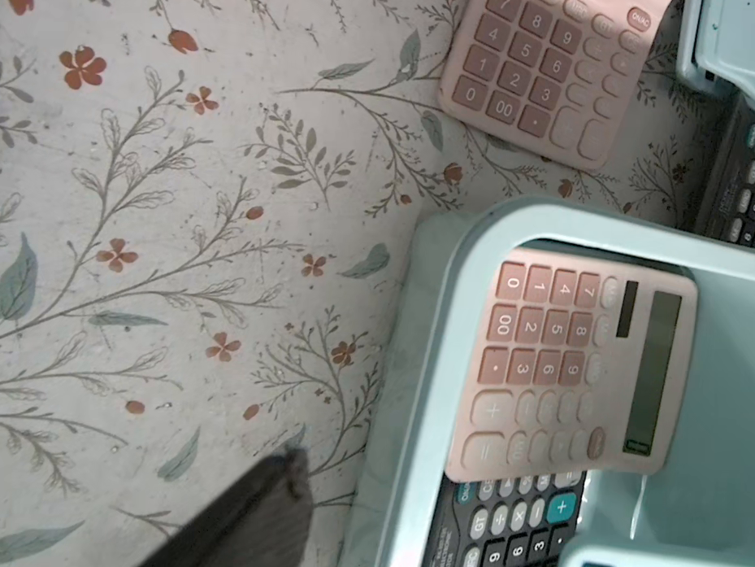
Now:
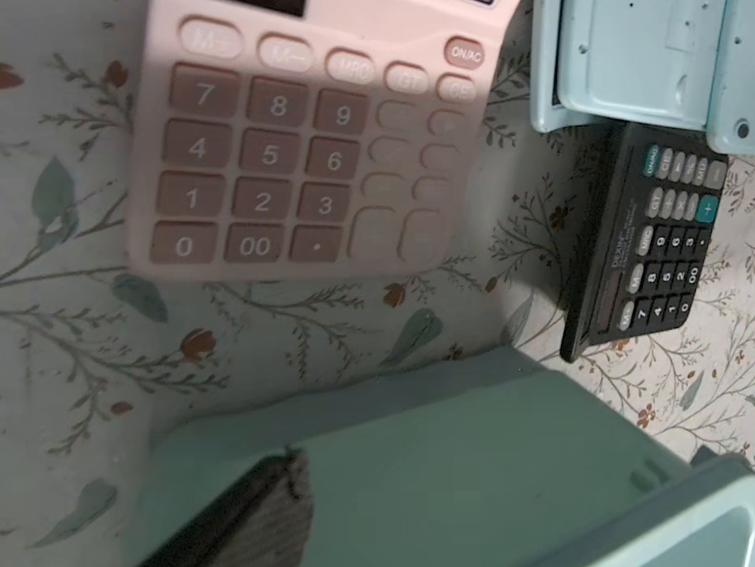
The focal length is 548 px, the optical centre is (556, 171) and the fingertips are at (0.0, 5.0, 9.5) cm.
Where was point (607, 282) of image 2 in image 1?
[713, 223]
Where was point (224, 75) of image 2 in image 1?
out of view
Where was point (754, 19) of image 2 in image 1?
out of view
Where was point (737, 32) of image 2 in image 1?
out of view
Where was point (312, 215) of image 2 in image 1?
[537, 99]
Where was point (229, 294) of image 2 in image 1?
[475, 146]
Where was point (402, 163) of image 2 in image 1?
[592, 82]
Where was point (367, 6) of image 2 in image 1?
out of view
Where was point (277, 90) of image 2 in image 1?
[537, 11]
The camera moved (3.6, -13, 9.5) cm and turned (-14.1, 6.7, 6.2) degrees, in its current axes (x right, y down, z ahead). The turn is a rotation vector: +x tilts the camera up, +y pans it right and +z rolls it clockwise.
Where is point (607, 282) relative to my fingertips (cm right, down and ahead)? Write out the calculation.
In image 1: (713, 223)
Lens distortion: small
With the camera's turn undone = (713, 223) rotated by (14.1, -6.7, -6.2) degrees = (644, 74)
Disparity in y = 74 - 282 = -208 px
Pixels from centre = 74 - 171 = -97 px
Depth = (focal length * move down - pixels from centre * move ahead) / disparity = (548 * (-13) - (-97) * 9.5) / (-208) = (-7124 - (-921.5)) / (-208) = -6202.5 / (-208) = 29.8 cm
Right of the camera: about 2.8 cm
Down from the camera: about 5.6 cm
From the fingertips = (right, down, depth) - fingertips = (2.8, 5.6, 29.8) - (0.0, 5.0, 9.5) = (2.8, 0.6, 20.3) cm
Between the fingers? no
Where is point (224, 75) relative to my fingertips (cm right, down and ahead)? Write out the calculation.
In image 1: out of view, so can't triangulate
Depth: about 17.5 cm
Right of the camera: about -10.6 cm
Down from the camera: about -2.9 cm
From the fingertips = (right, down, depth) - fingertips = (-10.6, -2.9, 17.5) - (0.0, 5.0, 9.5) = (-10.6, -7.9, 8.0) cm
Between the fingers? no
